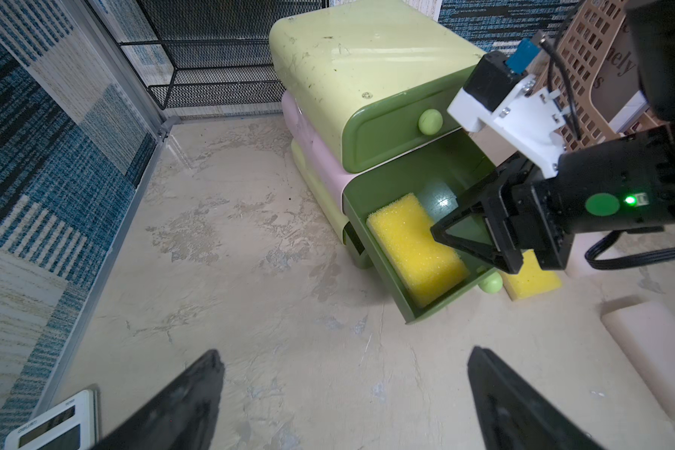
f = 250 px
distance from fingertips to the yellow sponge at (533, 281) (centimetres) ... 35
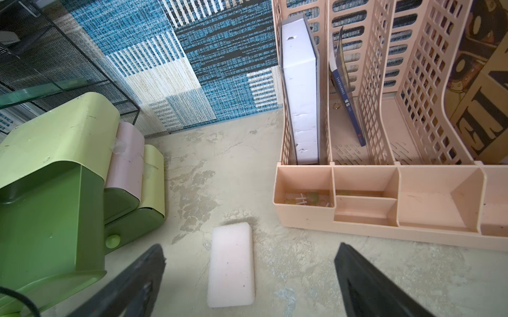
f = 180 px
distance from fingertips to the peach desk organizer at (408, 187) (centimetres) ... 29
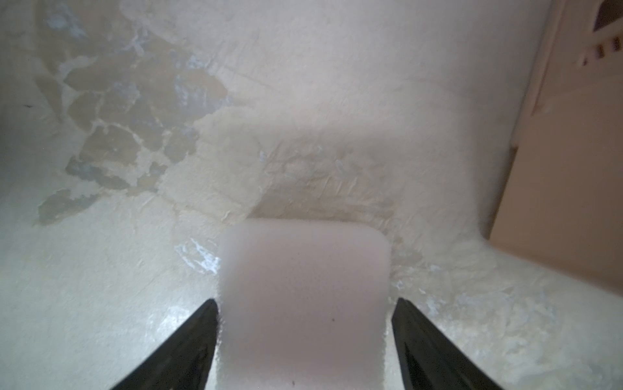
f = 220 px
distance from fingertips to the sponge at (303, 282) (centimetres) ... 2
